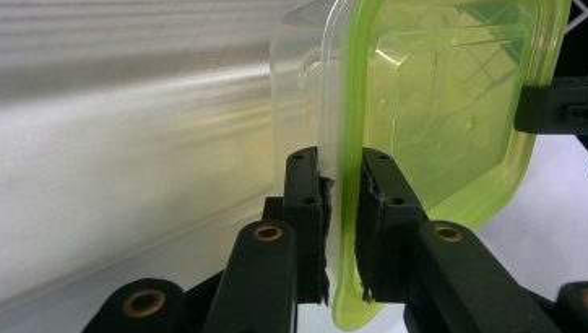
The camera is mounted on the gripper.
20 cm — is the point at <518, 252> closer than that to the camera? No
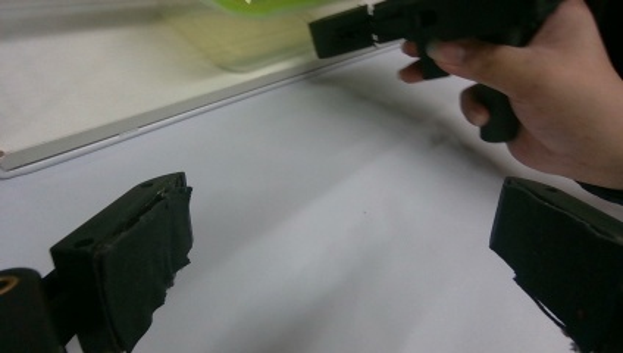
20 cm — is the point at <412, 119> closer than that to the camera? No
